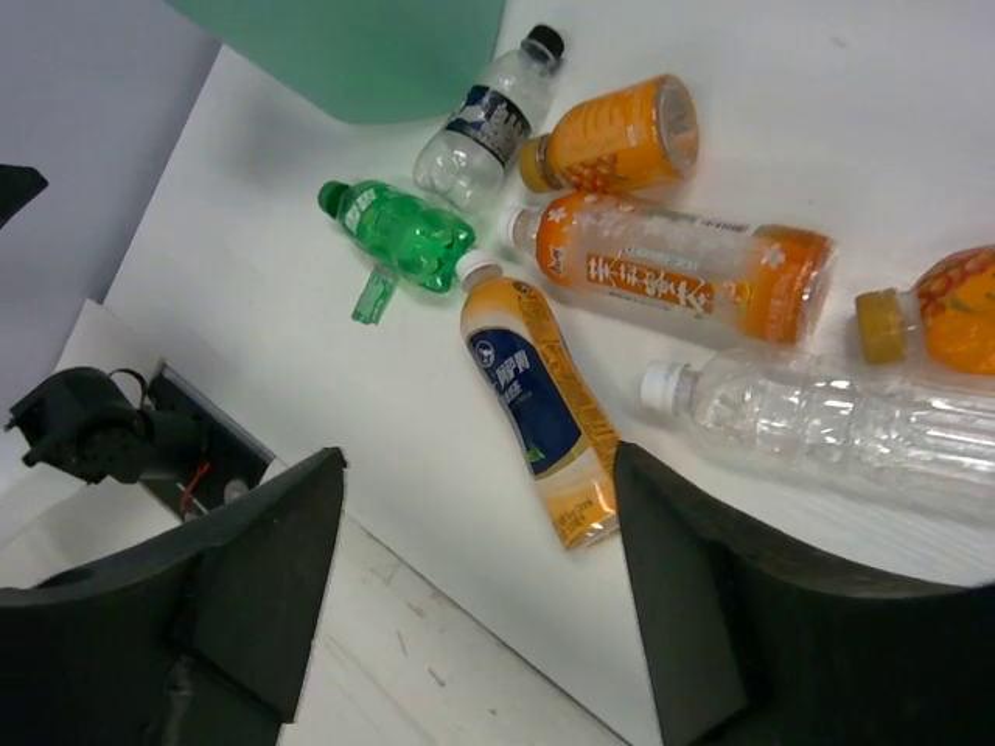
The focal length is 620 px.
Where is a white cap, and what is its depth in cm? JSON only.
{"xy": [658, 392], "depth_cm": 35.6}
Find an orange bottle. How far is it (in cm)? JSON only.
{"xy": [624, 140], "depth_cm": 37.0}
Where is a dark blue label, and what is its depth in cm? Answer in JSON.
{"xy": [509, 361], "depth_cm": 38.8}
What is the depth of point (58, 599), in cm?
6.1
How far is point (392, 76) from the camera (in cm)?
48.1
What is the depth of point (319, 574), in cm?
12.6
